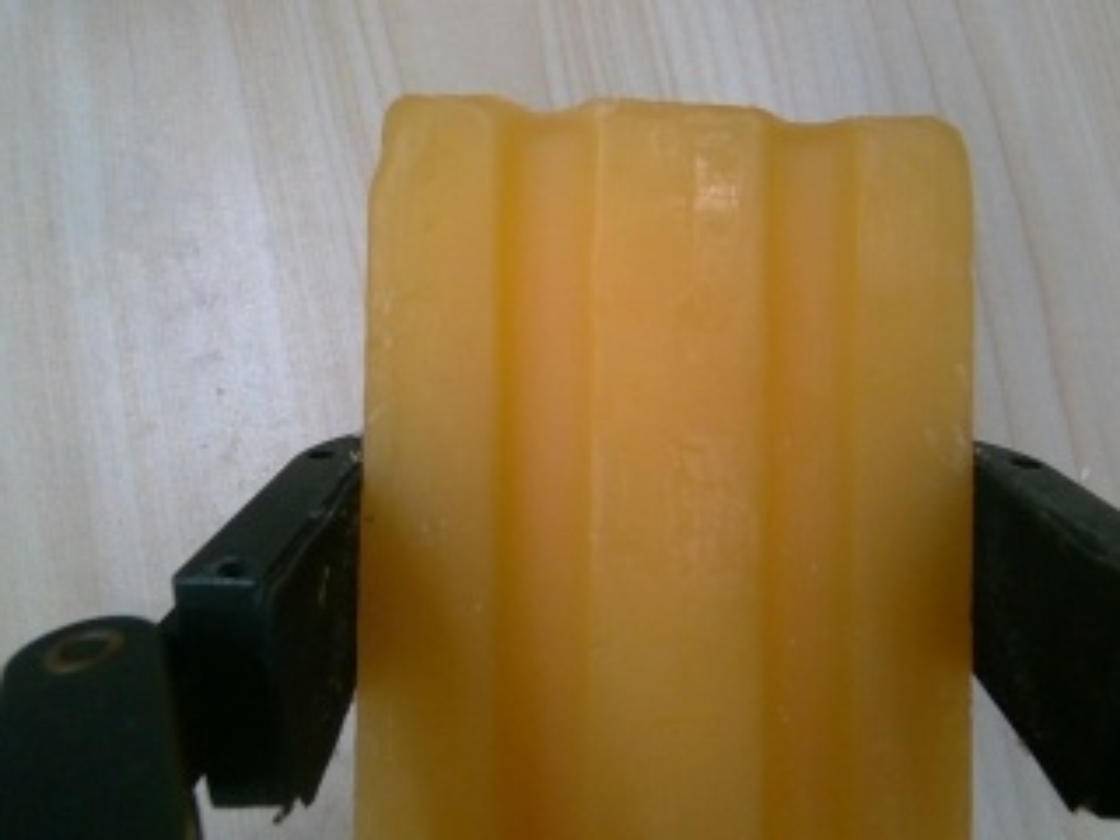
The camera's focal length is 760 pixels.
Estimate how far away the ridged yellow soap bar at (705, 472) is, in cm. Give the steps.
True size ≈ 6.7 cm
Edge pixels: (365, 466), (970, 478)
Apparent size = sqrt((970 - 365)^2 + (478 - 466)^2) = 605 px
Distance = focal length * true size / apparent size = 760 * 6.7 / 605 = 8.4 cm
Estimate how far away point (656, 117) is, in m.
0.084
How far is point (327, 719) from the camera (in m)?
0.078
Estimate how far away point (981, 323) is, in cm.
18.2
